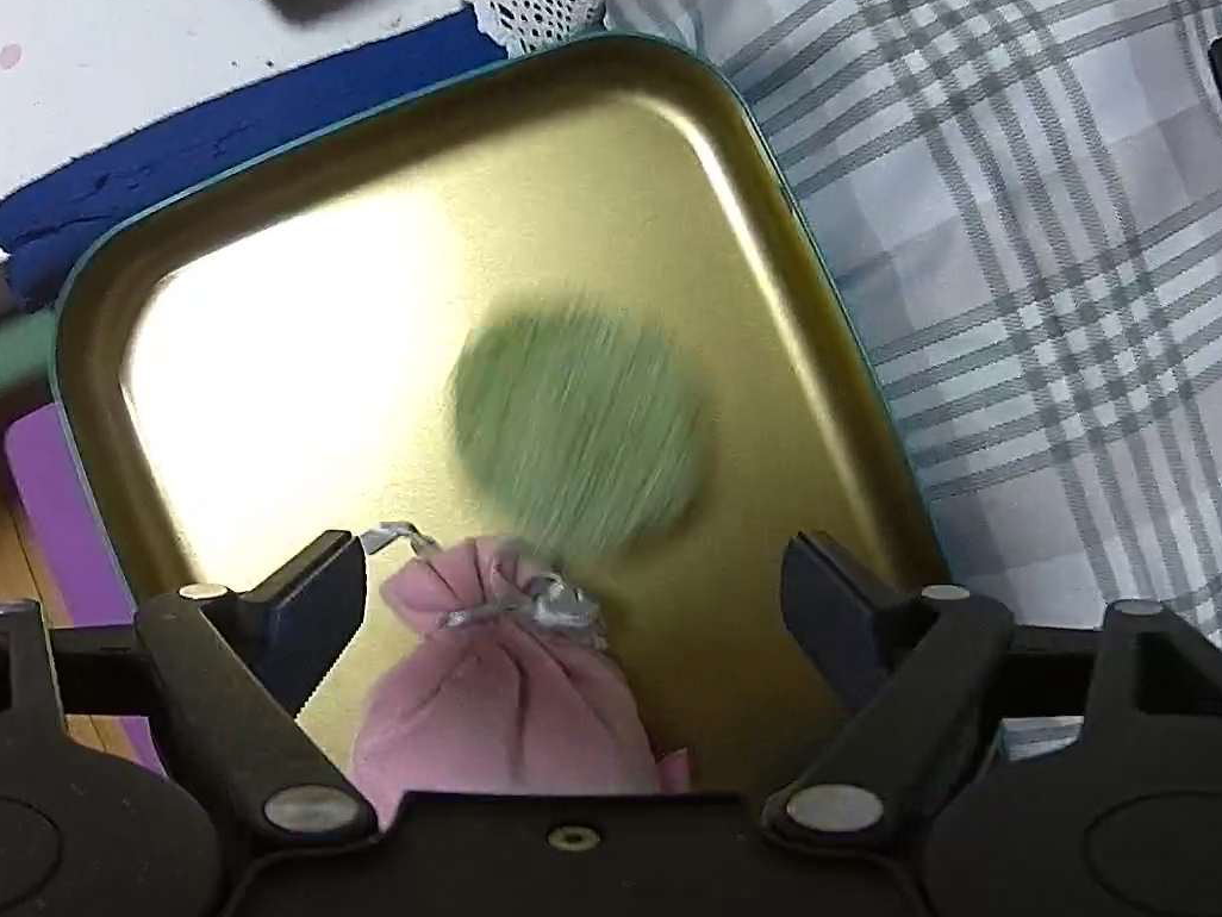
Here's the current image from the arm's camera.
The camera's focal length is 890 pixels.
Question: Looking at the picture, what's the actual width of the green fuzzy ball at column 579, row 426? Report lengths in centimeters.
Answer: Roughly 7.0 cm.

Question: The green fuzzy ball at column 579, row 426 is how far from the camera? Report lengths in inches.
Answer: Roughly 9.7 in.

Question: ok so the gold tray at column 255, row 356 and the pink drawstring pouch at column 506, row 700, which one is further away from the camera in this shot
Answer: The gold tray.

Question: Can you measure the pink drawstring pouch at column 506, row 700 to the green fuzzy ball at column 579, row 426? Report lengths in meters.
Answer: Roughly 0.080 m.

